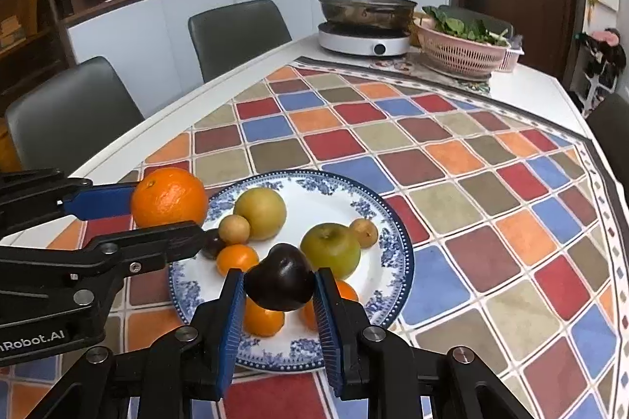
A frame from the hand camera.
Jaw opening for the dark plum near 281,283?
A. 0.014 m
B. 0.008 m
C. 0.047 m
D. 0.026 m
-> D
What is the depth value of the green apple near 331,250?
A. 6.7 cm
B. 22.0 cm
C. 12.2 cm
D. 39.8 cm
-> B
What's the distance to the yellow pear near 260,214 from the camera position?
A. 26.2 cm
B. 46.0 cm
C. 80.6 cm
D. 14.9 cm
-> A
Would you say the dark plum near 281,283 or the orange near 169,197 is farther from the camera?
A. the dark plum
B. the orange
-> B
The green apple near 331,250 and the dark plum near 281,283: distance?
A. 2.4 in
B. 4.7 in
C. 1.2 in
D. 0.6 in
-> B
